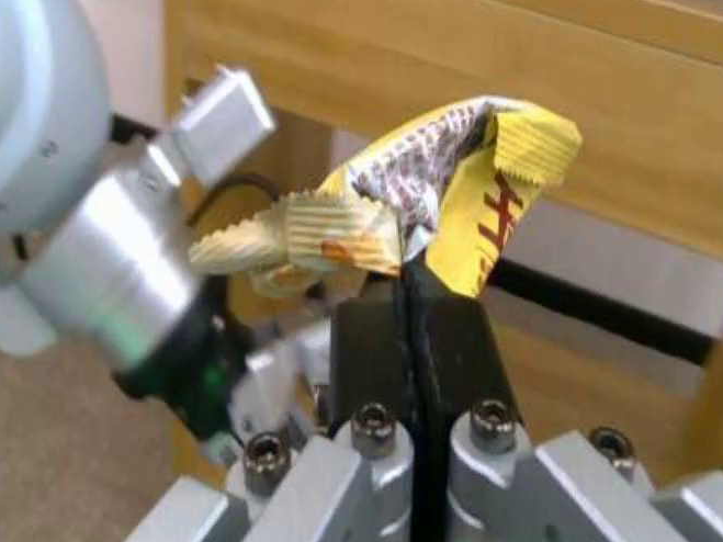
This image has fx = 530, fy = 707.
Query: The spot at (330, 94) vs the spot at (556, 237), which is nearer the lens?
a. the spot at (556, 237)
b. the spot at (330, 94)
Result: b. the spot at (330, 94)
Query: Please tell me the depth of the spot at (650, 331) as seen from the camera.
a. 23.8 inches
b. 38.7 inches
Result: b. 38.7 inches
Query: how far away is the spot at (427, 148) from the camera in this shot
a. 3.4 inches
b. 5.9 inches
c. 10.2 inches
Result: b. 5.9 inches
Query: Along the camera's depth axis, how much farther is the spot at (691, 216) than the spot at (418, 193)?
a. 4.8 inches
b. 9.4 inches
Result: a. 4.8 inches
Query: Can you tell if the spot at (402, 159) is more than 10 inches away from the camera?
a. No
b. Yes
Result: a. No
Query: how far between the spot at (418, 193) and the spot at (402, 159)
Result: 0.3 inches
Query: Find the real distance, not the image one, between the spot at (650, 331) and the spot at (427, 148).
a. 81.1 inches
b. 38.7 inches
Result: b. 38.7 inches
